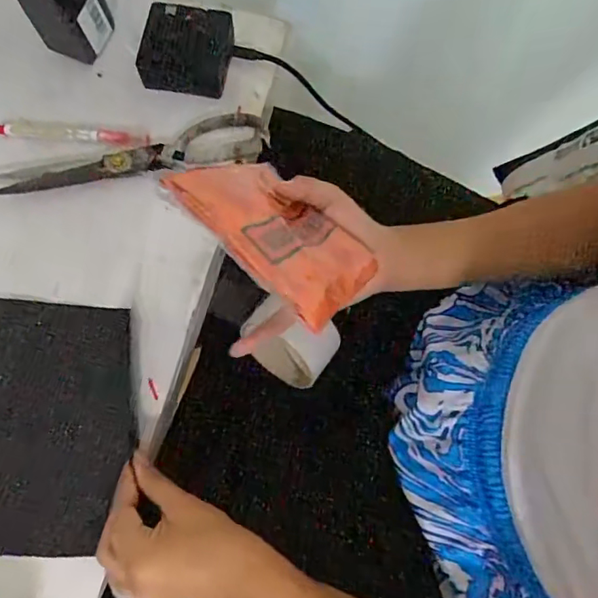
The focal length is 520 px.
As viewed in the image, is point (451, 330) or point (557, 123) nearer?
point (451, 330)

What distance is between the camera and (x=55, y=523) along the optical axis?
0.39 m

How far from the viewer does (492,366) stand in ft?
1.29

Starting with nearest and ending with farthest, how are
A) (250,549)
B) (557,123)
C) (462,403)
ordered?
(250,549)
(462,403)
(557,123)

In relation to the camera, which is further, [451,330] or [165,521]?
[451,330]

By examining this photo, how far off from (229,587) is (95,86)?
43.8 cm

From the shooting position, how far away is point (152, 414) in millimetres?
407

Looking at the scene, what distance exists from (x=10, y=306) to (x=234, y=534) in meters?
0.26

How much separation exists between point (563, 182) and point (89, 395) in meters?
0.52

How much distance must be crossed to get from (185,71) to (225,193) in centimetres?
22.8

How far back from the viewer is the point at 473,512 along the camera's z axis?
0.39 m

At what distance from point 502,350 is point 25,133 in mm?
449

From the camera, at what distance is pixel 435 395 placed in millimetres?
400

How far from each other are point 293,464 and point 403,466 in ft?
0.41

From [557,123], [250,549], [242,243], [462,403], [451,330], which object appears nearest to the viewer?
[242,243]

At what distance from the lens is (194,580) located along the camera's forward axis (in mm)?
326

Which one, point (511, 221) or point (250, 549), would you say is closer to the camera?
point (250, 549)

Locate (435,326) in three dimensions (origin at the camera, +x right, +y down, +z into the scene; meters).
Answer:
(0.114, 0.023, 0.442)

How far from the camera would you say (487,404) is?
38.3cm

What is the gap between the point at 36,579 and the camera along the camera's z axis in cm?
37.8

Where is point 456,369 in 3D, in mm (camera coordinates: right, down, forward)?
(120, 54, 405)

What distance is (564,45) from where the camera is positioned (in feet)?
2.26

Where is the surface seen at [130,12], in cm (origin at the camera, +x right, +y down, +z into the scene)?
(-15.9, -26.9, 46.6)
